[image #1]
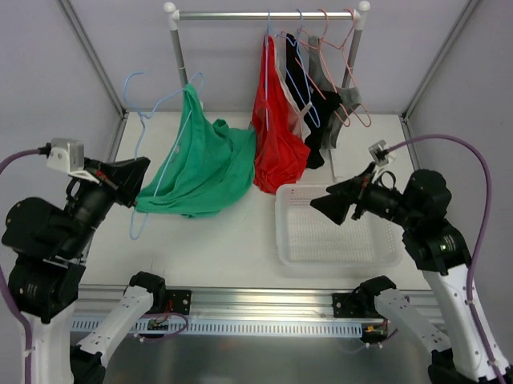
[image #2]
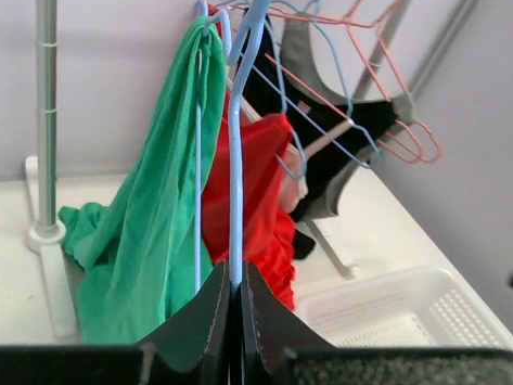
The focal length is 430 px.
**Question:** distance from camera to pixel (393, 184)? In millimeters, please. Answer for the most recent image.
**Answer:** 1171 mm

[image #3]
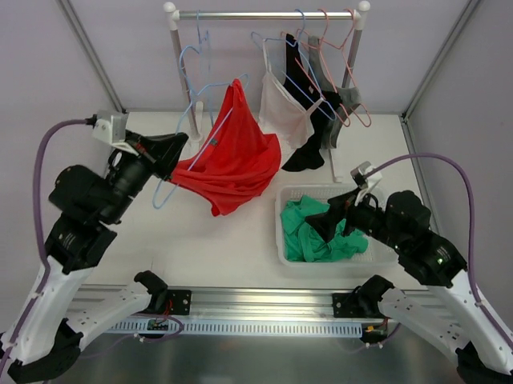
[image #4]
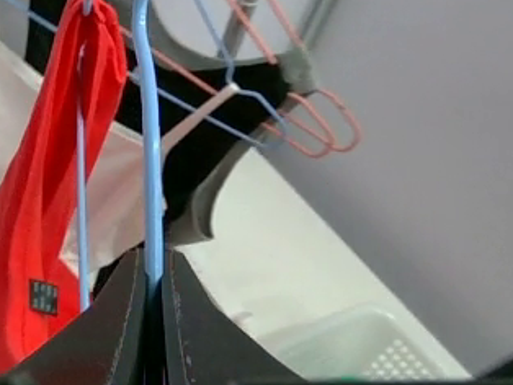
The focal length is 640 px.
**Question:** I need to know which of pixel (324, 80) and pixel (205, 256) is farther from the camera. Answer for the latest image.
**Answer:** Pixel (324, 80)

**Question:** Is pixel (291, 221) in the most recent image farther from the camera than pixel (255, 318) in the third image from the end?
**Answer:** Yes

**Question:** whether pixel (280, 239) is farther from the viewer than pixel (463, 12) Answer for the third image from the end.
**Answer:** No

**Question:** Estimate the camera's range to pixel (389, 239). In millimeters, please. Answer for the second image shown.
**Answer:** 958 mm

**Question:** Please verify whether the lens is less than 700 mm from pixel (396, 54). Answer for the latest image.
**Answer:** No

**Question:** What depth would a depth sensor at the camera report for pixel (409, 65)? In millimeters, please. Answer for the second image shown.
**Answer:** 1034 mm

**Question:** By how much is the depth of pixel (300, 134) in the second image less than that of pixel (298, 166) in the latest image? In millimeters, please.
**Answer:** 428 mm

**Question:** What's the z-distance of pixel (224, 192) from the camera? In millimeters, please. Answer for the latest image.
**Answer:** 1003 mm

